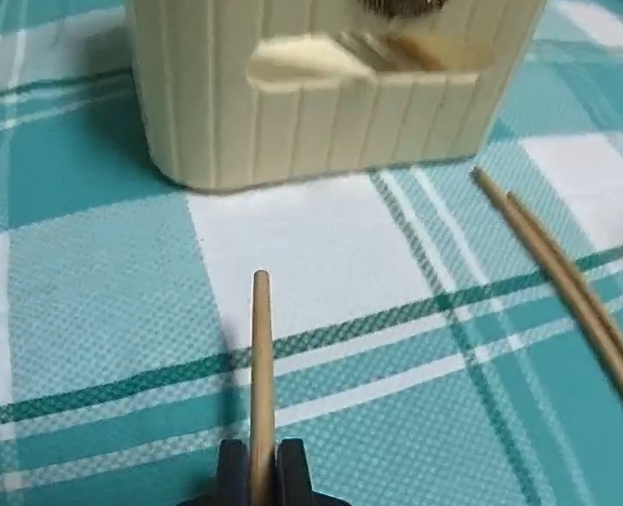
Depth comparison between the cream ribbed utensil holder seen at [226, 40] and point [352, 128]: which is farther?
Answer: Of the two, the cream ribbed utensil holder seen at [226, 40] and point [352, 128], the farther is point [352, 128].
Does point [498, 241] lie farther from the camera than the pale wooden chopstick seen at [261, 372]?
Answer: Yes
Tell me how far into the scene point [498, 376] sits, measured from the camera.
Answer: The scene depth at point [498, 376] is 17.3 centimeters.
